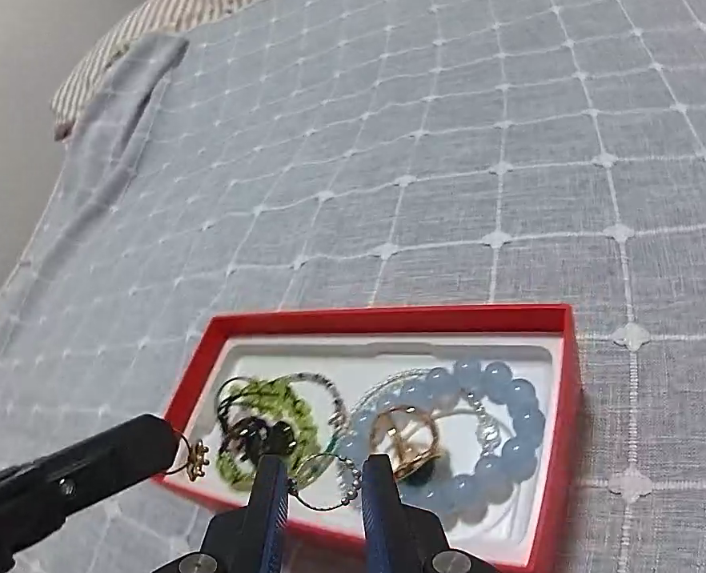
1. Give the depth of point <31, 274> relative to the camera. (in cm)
68 centimetres
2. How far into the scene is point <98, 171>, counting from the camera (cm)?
79 centimetres
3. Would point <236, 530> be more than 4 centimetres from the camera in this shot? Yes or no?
Yes
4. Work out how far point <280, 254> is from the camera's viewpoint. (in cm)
38 centimetres
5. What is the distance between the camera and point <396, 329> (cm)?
21 centimetres
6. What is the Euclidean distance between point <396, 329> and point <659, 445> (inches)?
5 inches
